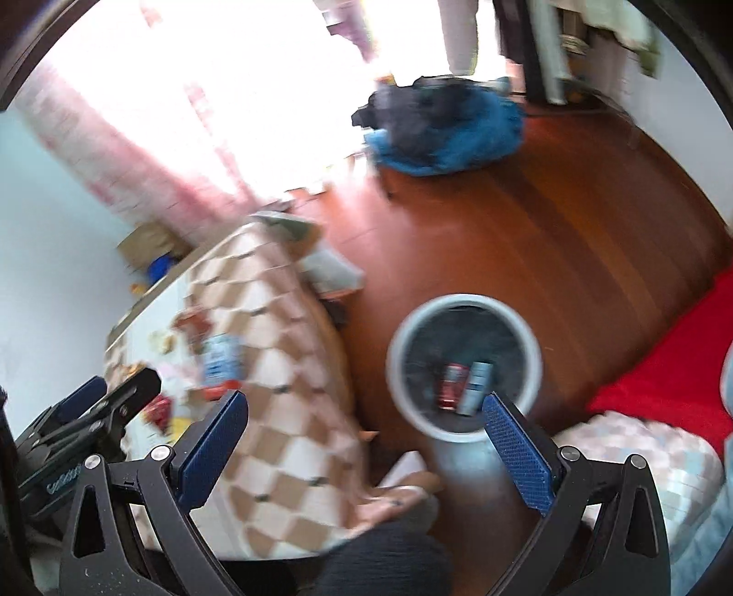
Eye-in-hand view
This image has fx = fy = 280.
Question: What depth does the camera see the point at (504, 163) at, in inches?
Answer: 34.4 in

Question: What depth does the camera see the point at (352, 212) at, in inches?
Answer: 38.8 in

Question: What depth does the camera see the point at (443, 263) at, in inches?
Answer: 31.4 in

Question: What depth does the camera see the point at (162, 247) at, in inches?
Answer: 39.7 in

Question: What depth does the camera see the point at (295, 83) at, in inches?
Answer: 28.0 in

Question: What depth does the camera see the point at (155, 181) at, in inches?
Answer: 26.0 in

